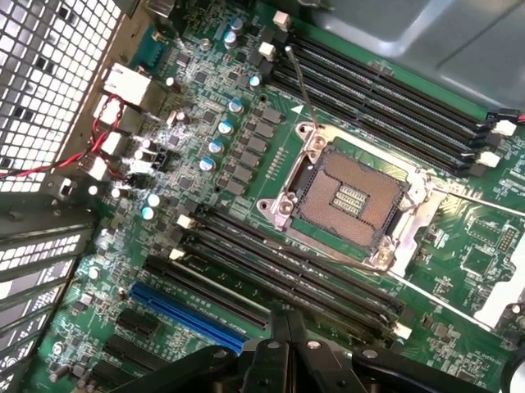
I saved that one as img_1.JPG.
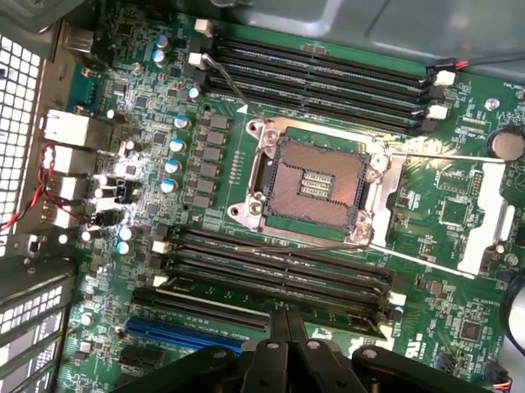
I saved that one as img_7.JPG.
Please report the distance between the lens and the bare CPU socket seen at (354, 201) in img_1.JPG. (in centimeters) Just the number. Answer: 20.9
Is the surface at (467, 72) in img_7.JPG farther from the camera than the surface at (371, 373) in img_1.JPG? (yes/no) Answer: Yes
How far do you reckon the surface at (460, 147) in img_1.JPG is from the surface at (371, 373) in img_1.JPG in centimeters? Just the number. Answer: 16.5
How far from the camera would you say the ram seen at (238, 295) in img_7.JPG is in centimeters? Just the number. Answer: 19.8
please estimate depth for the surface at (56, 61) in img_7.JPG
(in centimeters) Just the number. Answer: 18.3
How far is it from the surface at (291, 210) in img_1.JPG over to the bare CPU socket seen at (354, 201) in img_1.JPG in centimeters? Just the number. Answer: 4.2
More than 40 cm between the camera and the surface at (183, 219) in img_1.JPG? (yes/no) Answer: No
